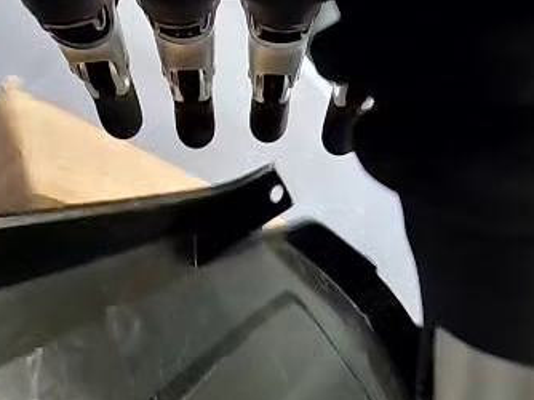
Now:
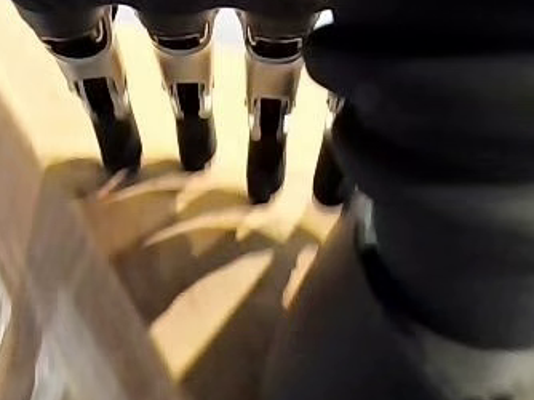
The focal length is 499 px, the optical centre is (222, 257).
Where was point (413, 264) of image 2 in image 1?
on the gripper
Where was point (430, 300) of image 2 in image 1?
on the gripper
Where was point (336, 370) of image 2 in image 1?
on the gripper
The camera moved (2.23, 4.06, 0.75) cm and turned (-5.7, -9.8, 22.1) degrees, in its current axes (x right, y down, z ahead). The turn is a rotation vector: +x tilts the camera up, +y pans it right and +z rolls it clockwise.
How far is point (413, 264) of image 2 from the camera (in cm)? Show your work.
Same point in image 1: it moves with the camera, so can't triangulate
Depth ≈ 7.0 cm
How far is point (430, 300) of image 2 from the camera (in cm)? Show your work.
Same point in image 1: it moves with the camera, so can't triangulate
Depth ≈ 7.3 cm
